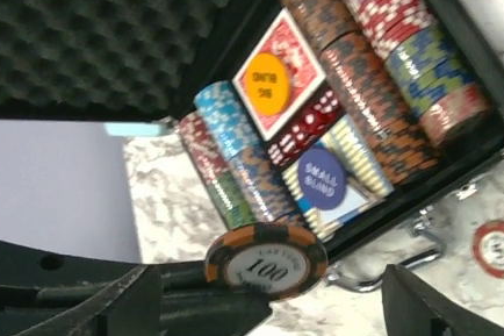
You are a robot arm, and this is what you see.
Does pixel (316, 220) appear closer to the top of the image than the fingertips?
Yes.
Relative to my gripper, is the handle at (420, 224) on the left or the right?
Right.
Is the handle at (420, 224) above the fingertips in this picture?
Yes.
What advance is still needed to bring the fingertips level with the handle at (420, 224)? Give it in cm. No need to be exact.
13cm.
